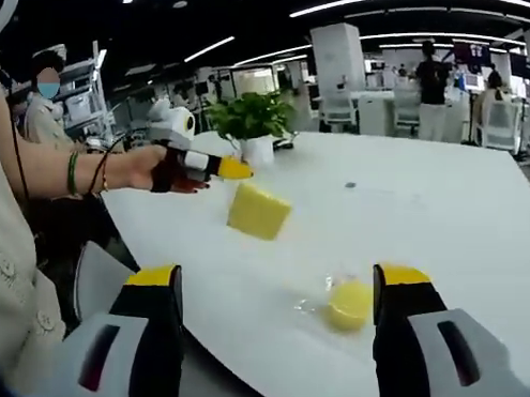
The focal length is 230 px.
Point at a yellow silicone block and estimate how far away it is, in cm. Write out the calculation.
Position in the image: (259, 214)
Endpoints: (234, 202), (281, 225)
Apparent size = √((281 − 234)² + (225 − 202)²) = 52 px
True size ≈ 7.6 cm
Distance = focal length × true size / apparent size = 230 × 7.6 / 52 = 33.6 cm
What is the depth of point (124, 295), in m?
0.068
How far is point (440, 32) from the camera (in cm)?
399.1
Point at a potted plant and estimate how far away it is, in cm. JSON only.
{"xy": [255, 118], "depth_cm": 89.5}
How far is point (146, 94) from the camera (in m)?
5.097
